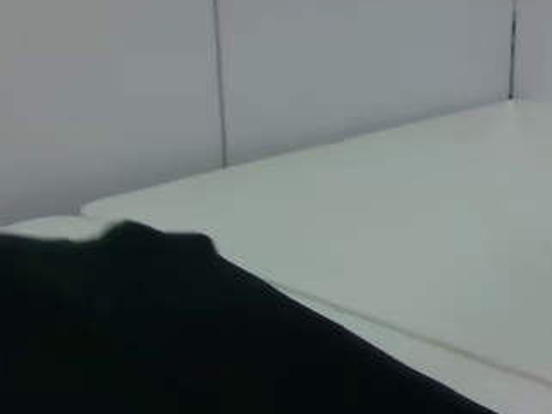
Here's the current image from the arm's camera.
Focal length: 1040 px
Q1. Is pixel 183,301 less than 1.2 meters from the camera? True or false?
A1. true

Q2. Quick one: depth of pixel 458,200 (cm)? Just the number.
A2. 82.7

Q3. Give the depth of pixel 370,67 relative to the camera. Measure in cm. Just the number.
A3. 107.7

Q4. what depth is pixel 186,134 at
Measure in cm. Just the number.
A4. 96.4

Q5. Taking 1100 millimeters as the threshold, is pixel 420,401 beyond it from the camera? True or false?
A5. false

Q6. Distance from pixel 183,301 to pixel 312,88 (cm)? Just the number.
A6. 47.4

